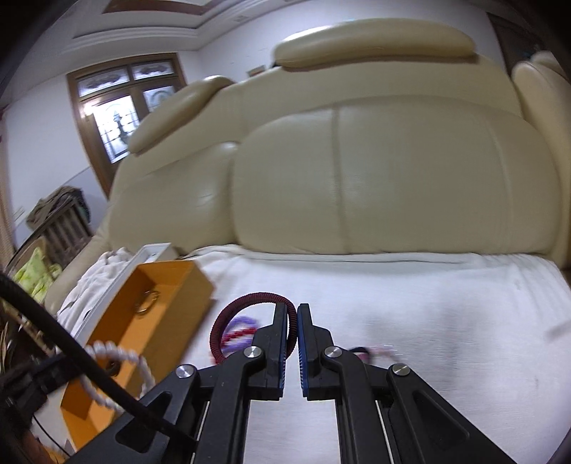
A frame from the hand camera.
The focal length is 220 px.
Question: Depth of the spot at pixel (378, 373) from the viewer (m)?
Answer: 0.07 meters

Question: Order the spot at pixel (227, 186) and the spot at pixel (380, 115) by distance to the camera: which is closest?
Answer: the spot at pixel (380, 115)

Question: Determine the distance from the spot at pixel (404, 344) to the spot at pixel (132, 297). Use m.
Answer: 0.47 meters

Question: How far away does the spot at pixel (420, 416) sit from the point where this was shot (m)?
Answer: 0.04 meters

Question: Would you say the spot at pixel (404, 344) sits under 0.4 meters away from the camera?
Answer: yes

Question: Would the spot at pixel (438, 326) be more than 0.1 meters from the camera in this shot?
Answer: yes

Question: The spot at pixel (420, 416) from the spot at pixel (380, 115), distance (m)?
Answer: 0.38 meters

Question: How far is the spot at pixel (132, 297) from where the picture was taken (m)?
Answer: 0.36 meters

